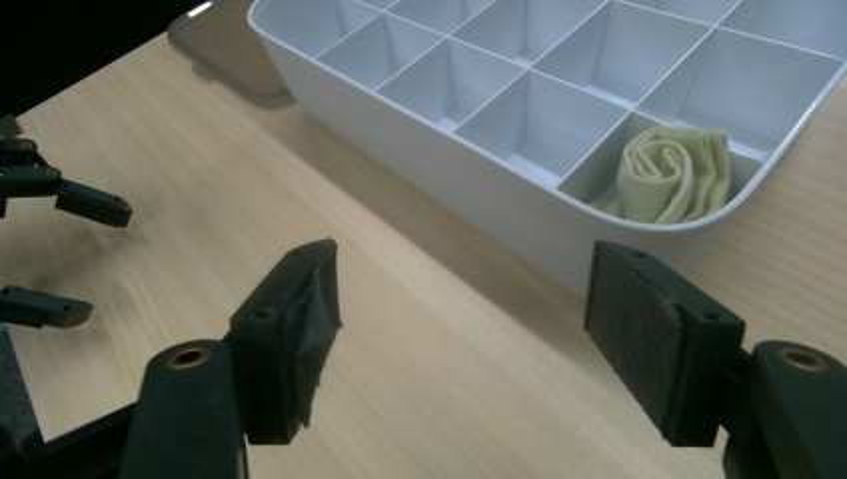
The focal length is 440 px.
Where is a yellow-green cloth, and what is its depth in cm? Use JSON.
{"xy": [674, 172], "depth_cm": 17.7}
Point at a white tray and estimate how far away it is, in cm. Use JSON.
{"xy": [610, 74], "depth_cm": 29.7}
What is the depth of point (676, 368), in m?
0.07
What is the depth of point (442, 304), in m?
0.23
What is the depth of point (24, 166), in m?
0.27
